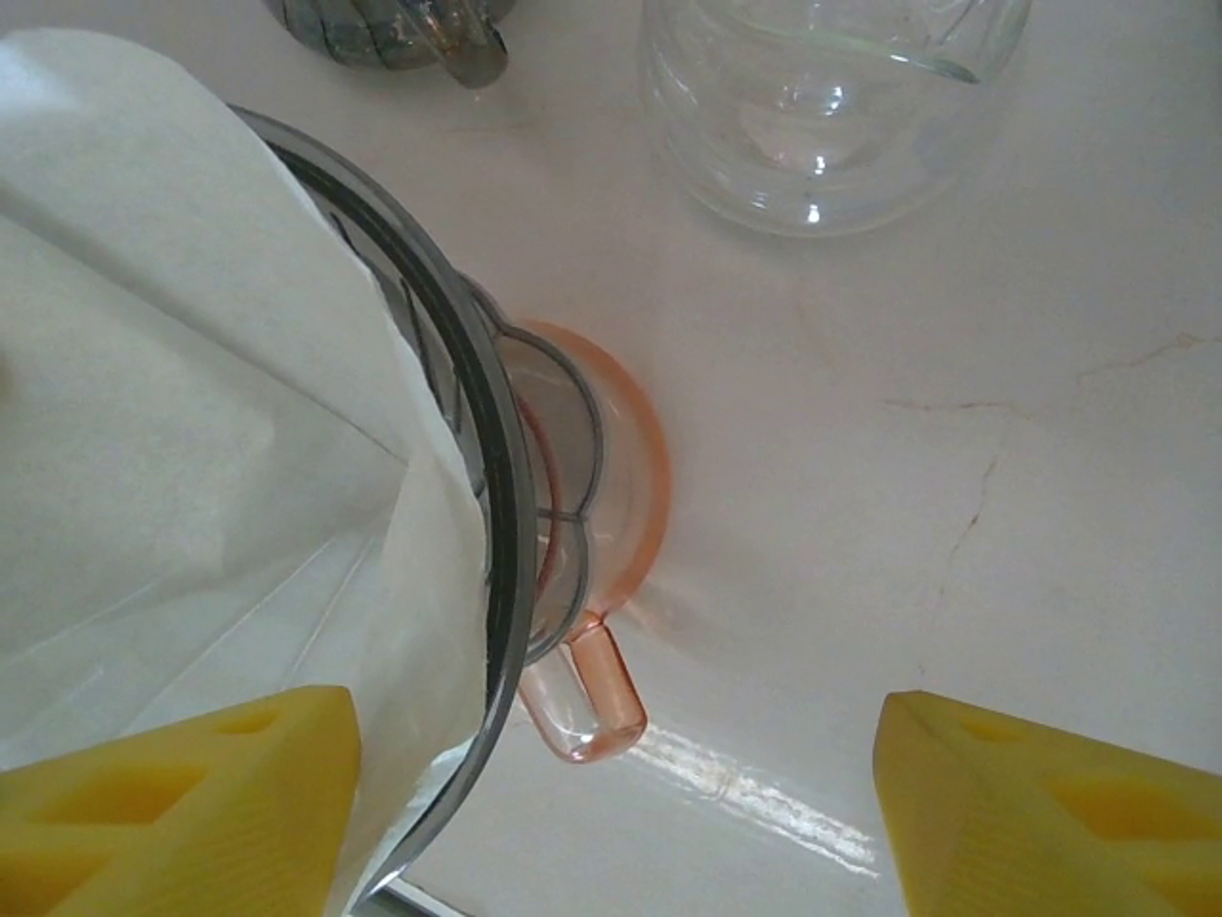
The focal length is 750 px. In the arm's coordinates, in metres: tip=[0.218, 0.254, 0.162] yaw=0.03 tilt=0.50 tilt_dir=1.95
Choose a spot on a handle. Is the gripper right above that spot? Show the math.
Handle: at (468, 58)
Where the gripper would land: (703, 566)
Error right in the image ≈ -0.059 m
Error up in the image ≈ 0.141 m
Image right, in the arm's axes = (cos(yaw), sin(yaw)) = (cos(0.03), sin(0.03)) = (1.000, 0.030)
Image up, in the arm's axes = (-sin(yaw), cos(yaw)) = (-0.030, 1.000)
Move = error right × image right + error up × image up = -0.059 × (1.000, 0.030) + 0.141 × (-0.030, 1.000) = (-0.063, 0.139) m
Target = tip + move = (0.218, 0.254) + (-0.063, 0.139) = (0.155, 0.393) m
Distance to move = √((-0.063)² + 0.139²) = 0.153 m
Lined up (within 0.02 m)? 0.153 ≥ 0.02, so no
